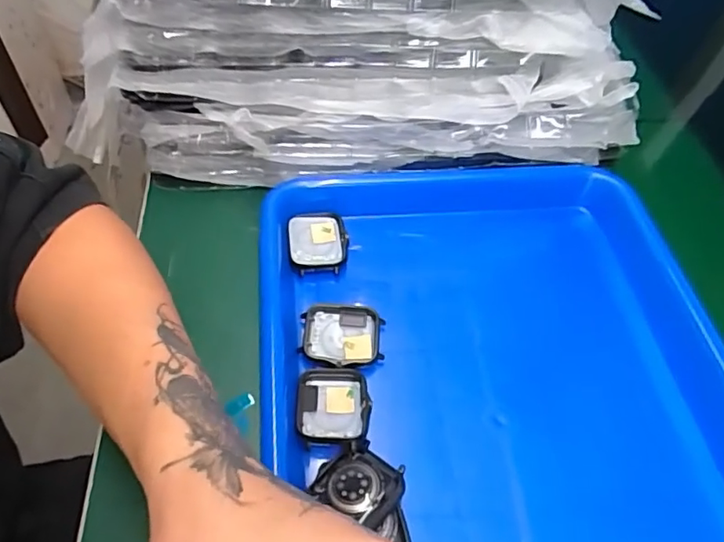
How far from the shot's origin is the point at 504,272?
0.444m

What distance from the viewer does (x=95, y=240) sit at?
0.286m

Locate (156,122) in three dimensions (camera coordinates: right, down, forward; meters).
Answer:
(-0.141, -0.102, 0.367)

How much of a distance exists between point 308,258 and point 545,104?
18.2 cm

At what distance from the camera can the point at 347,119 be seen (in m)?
0.361

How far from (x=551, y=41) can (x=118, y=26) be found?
0.268 meters

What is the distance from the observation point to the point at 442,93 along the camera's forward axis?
35.8 cm

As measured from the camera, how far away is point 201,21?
1.093 feet

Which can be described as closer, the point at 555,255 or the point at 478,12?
the point at 478,12

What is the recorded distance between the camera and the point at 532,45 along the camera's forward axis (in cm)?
33.9

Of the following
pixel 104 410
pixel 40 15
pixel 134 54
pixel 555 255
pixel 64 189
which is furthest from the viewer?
pixel 40 15

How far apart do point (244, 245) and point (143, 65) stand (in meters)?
0.151

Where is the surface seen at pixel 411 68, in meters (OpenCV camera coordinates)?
(0.031, -0.131, 0.354)

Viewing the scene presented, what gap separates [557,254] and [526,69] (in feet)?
0.450

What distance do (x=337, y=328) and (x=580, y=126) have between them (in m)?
0.210

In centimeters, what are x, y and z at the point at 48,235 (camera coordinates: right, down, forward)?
(-16.9, -1.9, 28.5)

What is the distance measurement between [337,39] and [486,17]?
0.296 feet

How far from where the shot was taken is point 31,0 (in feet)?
4.140

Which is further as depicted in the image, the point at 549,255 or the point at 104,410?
the point at 549,255

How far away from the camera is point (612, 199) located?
1.277ft

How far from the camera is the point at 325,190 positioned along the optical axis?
37.2cm

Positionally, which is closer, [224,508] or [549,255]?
[224,508]

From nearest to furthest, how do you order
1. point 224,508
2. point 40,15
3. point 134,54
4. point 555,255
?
point 224,508 → point 134,54 → point 555,255 → point 40,15
